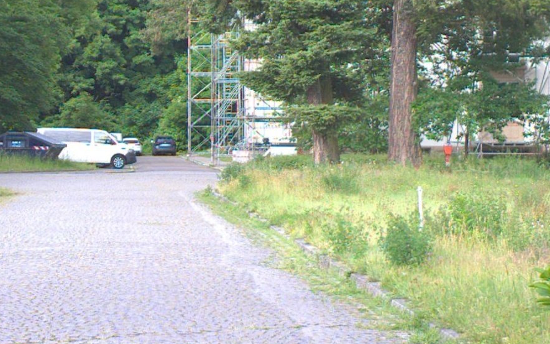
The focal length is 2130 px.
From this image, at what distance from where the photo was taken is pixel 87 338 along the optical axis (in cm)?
1595

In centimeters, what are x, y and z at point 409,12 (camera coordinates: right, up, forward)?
(441, 520, 7037)

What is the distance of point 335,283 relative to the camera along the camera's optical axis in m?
23.7

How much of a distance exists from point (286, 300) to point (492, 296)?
2.80 meters

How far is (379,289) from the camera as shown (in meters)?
22.3

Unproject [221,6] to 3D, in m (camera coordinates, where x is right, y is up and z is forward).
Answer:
(-1.69, 5.22, 67.69)

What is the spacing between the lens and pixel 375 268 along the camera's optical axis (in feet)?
77.6

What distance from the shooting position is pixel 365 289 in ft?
73.3

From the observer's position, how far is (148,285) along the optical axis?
21617 millimetres

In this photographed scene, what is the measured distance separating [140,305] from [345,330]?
2.46 metres

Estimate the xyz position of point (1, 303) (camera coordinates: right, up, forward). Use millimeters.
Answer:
(-2488, -1194, 19290)

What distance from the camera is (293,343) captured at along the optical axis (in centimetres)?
1610

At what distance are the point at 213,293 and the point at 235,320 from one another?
274cm

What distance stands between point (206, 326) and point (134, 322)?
1.96 ft

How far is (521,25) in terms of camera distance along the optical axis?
210 feet

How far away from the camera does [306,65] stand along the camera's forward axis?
6517cm
